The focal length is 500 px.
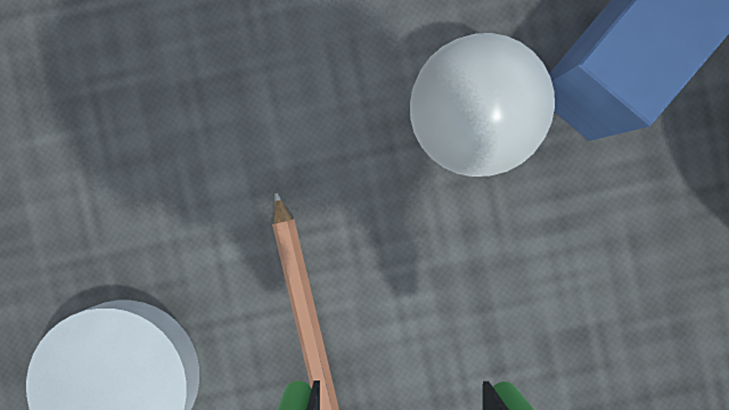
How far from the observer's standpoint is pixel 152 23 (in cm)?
17.5

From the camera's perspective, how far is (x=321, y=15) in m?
0.174

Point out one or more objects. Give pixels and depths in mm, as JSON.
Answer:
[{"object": "pencil", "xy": [303, 304], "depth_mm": 169}, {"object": "ball", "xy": [482, 105], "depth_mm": 132}, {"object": "block", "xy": [635, 63], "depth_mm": 135}, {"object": "cap", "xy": [114, 361], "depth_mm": 164}]

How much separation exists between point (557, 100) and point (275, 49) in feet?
0.320

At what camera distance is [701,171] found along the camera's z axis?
0.570ft

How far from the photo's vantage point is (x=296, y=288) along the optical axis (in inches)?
6.65

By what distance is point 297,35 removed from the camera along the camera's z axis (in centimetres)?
17.4

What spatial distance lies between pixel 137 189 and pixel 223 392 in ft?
0.257

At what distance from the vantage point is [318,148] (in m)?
0.175

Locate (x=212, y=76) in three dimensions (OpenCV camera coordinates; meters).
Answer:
(-0.053, -0.045, 0.175)

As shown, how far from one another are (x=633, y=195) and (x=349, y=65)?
110mm

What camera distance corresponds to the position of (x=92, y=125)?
0.176 m

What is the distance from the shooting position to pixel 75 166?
0.176 metres

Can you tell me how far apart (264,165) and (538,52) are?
103 millimetres

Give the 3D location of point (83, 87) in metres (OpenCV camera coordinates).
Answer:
(-0.099, -0.042, 0.175)
